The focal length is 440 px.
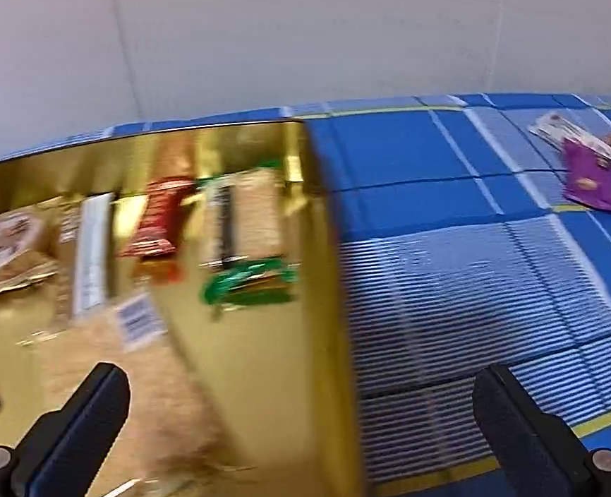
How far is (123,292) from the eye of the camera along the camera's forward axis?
247 millimetres

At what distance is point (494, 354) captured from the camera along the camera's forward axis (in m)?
0.205

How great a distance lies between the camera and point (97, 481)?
0.144 m

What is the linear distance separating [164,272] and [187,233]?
0.035m

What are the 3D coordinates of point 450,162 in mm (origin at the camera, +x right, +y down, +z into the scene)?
(115, -67, 325)

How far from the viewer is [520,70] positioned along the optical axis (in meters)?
0.447

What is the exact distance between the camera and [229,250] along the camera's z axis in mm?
227

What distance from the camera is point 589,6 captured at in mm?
388

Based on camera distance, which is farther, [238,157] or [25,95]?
[25,95]

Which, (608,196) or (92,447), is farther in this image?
(608,196)

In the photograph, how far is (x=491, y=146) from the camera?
13.44 inches

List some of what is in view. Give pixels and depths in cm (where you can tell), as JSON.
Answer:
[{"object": "gold tin box", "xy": [333, 314]}, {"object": "red bar", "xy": [156, 218], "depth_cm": 26.3}, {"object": "blue checked tablecloth", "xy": [480, 285], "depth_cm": 23.7}]

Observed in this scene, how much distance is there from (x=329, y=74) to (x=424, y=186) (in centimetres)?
18.8

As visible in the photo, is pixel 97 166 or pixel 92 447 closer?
pixel 92 447

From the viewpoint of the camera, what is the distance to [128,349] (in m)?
0.181

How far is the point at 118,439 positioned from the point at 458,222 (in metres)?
0.237

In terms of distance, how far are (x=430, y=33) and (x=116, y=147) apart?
33.1 cm

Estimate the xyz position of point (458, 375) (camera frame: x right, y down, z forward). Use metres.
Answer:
(0.075, 0.063, 0.199)
